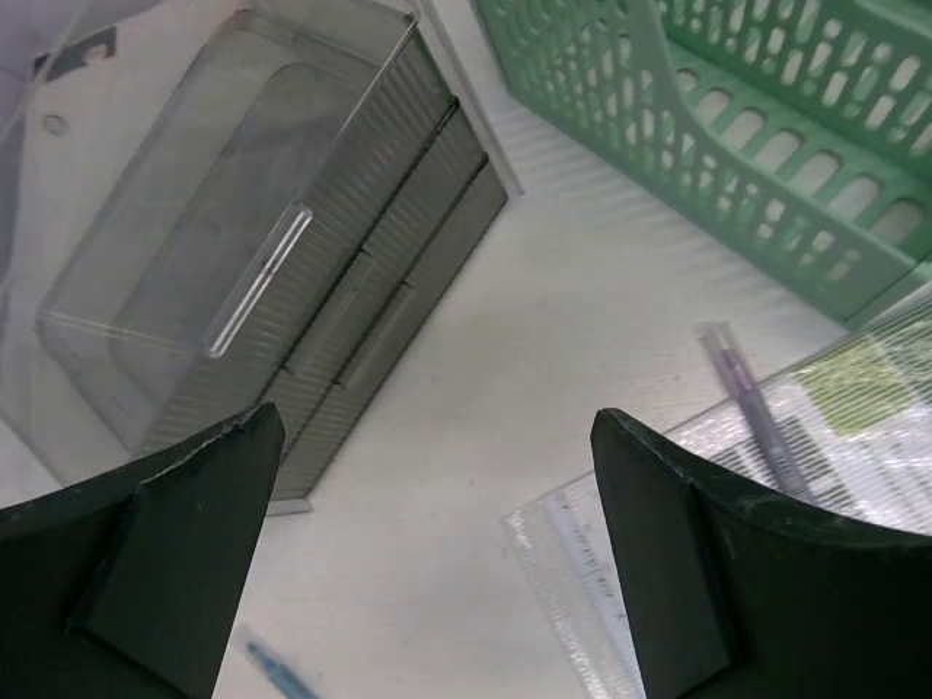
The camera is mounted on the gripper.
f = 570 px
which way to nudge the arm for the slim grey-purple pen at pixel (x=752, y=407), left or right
right

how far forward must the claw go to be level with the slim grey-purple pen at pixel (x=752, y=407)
3.5 in

